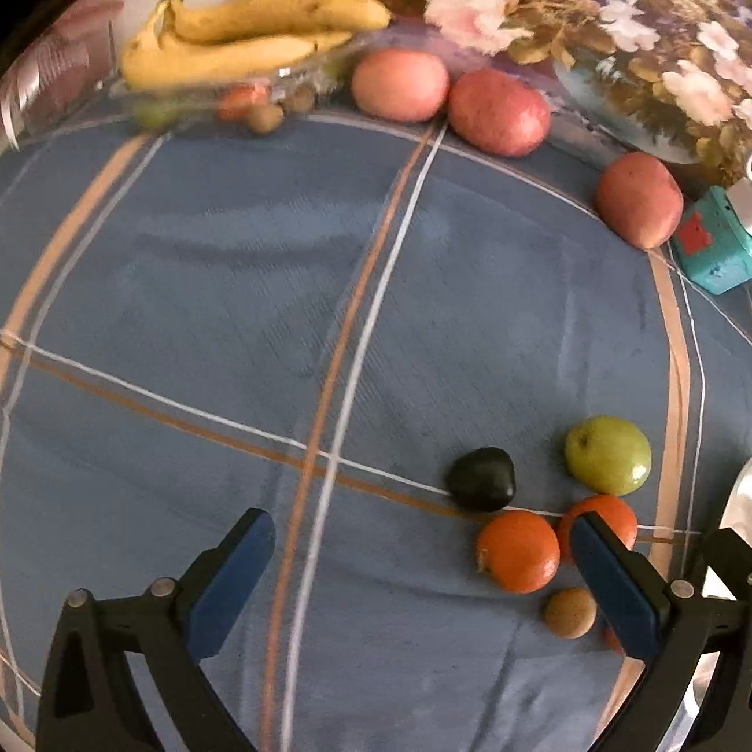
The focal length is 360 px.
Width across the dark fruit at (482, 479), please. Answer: Around 0.028 m
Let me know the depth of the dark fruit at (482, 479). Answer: Around 0.139 m
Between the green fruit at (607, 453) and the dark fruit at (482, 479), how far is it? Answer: Around 0.060 m
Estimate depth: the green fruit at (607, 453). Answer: Around 0.143 m
